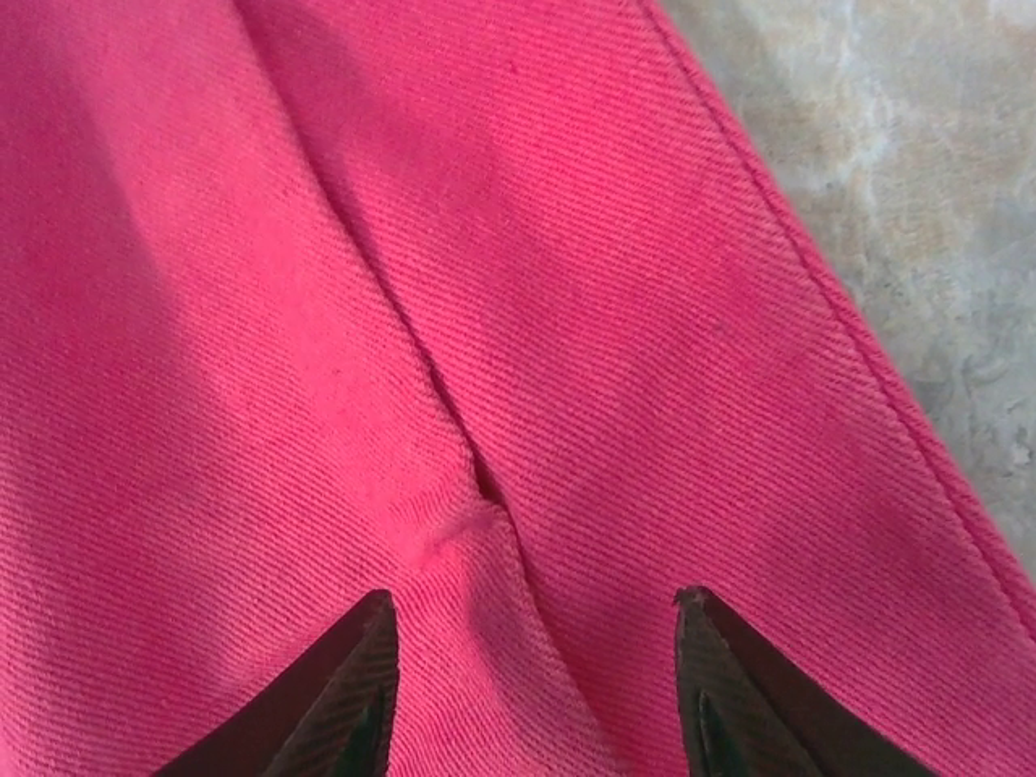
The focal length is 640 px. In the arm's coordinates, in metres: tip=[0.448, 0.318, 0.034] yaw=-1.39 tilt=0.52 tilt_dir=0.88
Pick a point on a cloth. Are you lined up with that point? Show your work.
Cloth: at (429, 300)
Going straight down, the gripper lands at: (554, 603)
Offset right in the picture ≈ -0.022 m
Offset up in the picture ≈ 0.050 m
Picture right, in the arm's axes = (cos(yaw), sin(yaw)) = (cos(-1.39), sin(-1.39)) = (0.180, -0.984)
Picture up, in the arm's axes = (-sin(yaw), cos(yaw)) = (0.984, 0.180)
Move = offset right · picture right + offset up · picture up = -0.022 · (0.180, -0.984) + 0.050 · (0.984, 0.180) = (0.045, 0.031) m
Target = tip + move = (0.448, 0.318) + (0.045, 0.031) = (0.493, 0.349) m
Length of the move = √(0.045² + 0.031²) = 0.055 m
Lined up (within 0.02 m)? 0.055 ≥ 0.02, so no
